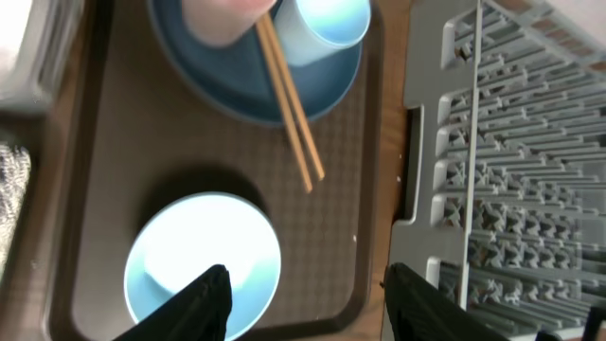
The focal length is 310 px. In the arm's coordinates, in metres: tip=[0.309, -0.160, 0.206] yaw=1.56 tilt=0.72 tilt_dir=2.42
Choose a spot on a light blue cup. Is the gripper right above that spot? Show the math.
Light blue cup: pixel (211, 230)
Spot straight below the gripper: (192, 222)
Gap right in the picture ≈ 0.018 m
Gap up in the picture ≈ -0.009 m
Picture right, in the arm's axes = (cos(yaw), sin(yaw)) = (cos(1.56), sin(1.56)) = (0.011, 1.000)
Picture up, in the arm's axes = (-sin(yaw), cos(yaw)) = (-1.000, 0.011)
Move = gap right × picture right + gap up × picture up = 0.018 × (0.011, 1.000) + (-0.009) × (-1.000, 0.011) = (0.009, 0.018) m
Target = tip + move = (0.309, -0.160) + (0.009, 0.018) = (0.318, -0.142) m
Length of the move = √(0.009² + 0.018²) = 0.02012 m
Lined up (within 0.02 m)? 0.02012 ≥ 0.02, so no
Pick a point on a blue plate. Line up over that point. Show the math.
Blue plate: pixel (223, 72)
Spot straight below the gripper: (192, 222)
Gap right in the picture ≈ 0.027 m
Gap up in the picture ≈ 0.142 m
Picture right, in the arm's axes = (cos(yaw), sin(yaw)) = (cos(1.56), sin(1.56)) = (0.011, 1.000)
Picture up, in the arm's axes = (-sin(yaw), cos(yaw)) = (-1.000, 0.011)
Move = gap right × picture right + gap up × picture up = 0.027 × (0.011, 1.000) + 0.142 × (-1.000, 0.011) = (-0.142, 0.029) m
Target = tip + move = (0.309, -0.160) + (-0.142, 0.029) = (0.167, -0.131) m
Length of the move = √((-0.142)² + 0.029²) = 0.145 m
Lined up already (within 0.02 m)? 0.145 ≥ 0.02, so no
